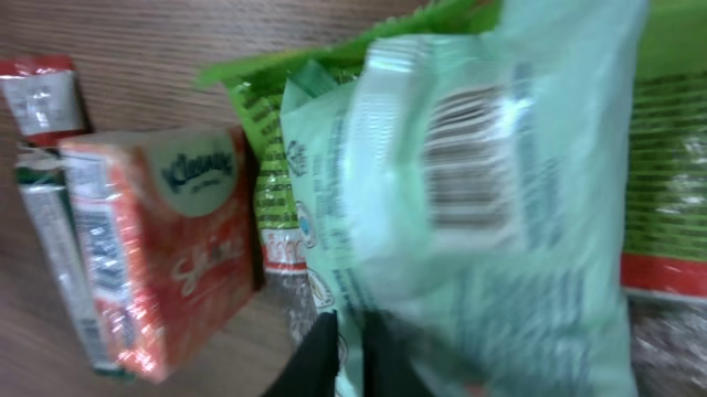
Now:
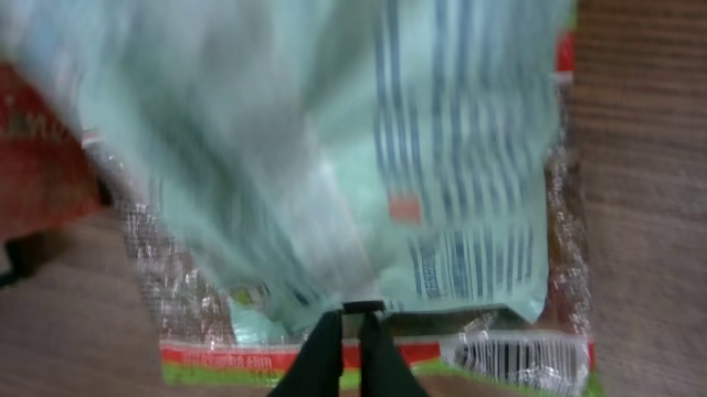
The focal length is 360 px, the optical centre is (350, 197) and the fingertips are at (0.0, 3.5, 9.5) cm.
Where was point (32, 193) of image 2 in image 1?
[221, 304]
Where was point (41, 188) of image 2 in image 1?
[226, 297]
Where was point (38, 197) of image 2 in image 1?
[224, 306]
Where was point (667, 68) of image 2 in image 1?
out of view
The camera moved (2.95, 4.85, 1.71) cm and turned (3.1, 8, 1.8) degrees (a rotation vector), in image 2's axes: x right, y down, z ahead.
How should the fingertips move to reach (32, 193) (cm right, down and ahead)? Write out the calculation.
Same point in image 1: (221, 304)
Lens distortion: small
Corrected for the turn = (221, 304) rotated by (-3.1, -8, -1.8) degrees = (162, 338)
Shift in y = 338 - 193 = 145 px
Pixels from centre = 338 - 197 = 141 px
Depth = (focal length * move down - pixels from centre * move ahead) / shift = (360 * 4.85 - 141 * 1.71) / 145 = (1746 - 241.11) / 145 = 1504.89 / 145 = 10.4 cm
Right of the camera = (x - centre x) * depth / focal length = (32 - 350) * 10.4 / 360 = -9.2 cm
Down from the camera = (y - centre y) * depth / focal length = (193 - 197) * 10.4 / 360 = -0.1 cm
Offset = (right, down, depth) - fingertips = (-9.2, -0.1, 10.4) - (0.0, 3.5, 9.5) = (-9.2, -3.6, 0.9) cm
Between the fingers? no
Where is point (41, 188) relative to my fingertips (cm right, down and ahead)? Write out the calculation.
Same point in image 1: (226, 297)
Lens distortion: small
Corrected for the turn = (226, 297) rotated by (-3.1, -8, -1.8) degrees = (168, 330)
Shift in y = 330 - 188 = 142 px
Pixels from centre = 330 - 197 = 133 px
Depth = (focal length * move down - pixels from centre * move ahead) / shift = (360 * 4.85 - 133 * 1.71) / 142 = (1746 - 227.43) / 142 = 1518.57 / 142 = 10.7 cm
Right of the camera = (x - centre x) * depth / focal length = (41 - 350) * 10.7 / 360 = -9.2 cm
Down from the camera = (y - centre y) * depth / focal length = (188 - 197) * 10.7 / 360 = -0.3 cm
Offset = (right, down, depth) - fingertips = (-9.2, -0.3, 10.7) - (0.0, 3.5, 9.5) = (-9.2, -3.8, 1.2) cm
Between the fingers? no
